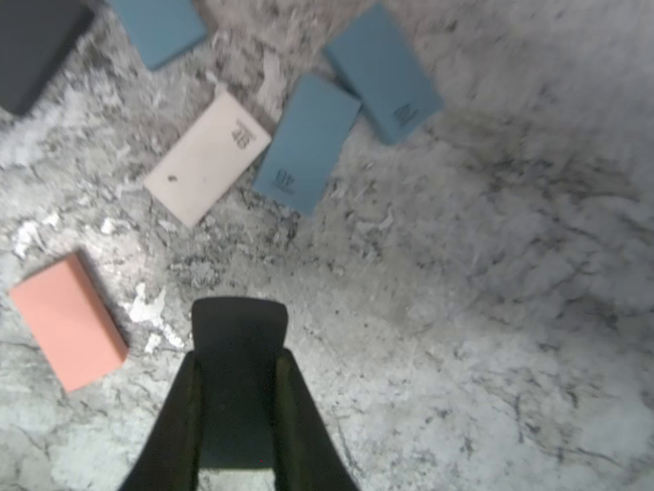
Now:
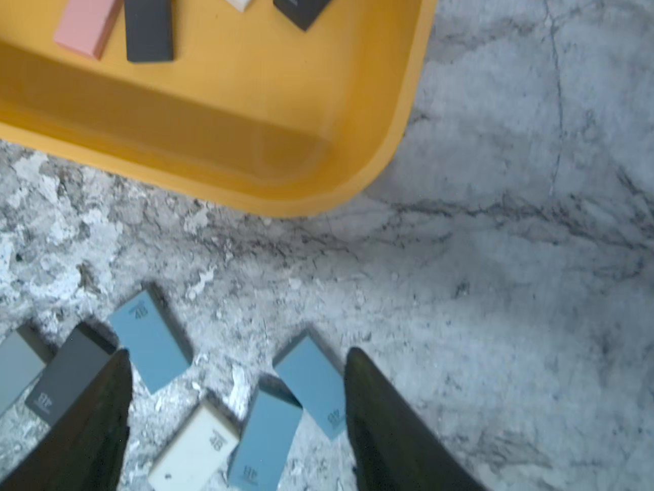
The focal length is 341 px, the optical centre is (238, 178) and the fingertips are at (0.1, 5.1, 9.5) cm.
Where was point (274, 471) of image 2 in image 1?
[318, 177]
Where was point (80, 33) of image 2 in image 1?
out of view
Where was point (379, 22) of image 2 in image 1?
out of view
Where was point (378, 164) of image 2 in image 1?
out of view
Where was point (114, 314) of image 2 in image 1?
out of view
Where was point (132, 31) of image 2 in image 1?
out of view
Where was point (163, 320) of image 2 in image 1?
out of view
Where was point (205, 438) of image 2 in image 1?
[226, 131]
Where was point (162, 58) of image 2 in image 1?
out of view
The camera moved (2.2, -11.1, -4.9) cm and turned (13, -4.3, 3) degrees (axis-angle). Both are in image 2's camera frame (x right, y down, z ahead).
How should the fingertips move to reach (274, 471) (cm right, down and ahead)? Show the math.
Match in image 1: (318, 177)
Lens distortion: small, but non-square pixels can throw off triangulation
Depth by eye ≈ 17.3 cm
Right of the camera ≈ 1.8 cm
Down from the camera ≈ 13.9 cm
From the fingertips = (right, down, depth) - fingertips = (1.8, 13.9, 17.3) - (0.1, 5.1, 9.5) = (1.7, 8.8, 7.8) cm
Would closing now pinch that exact spot? no
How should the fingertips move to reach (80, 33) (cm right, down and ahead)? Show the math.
Match in image 1: out of view, so can't triangulate
Depth by eye ≈ 19.2 cm
Right of the camera ≈ -8.9 cm
Down from the camera ≈ -7.6 cm
From the fingertips = (right, down, depth) - fingertips = (-8.9, -7.6, 19.2) - (0.1, 5.1, 9.5) = (-9.0, -12.7, 9.7) cm
Would closing now pinch that exact spot? no
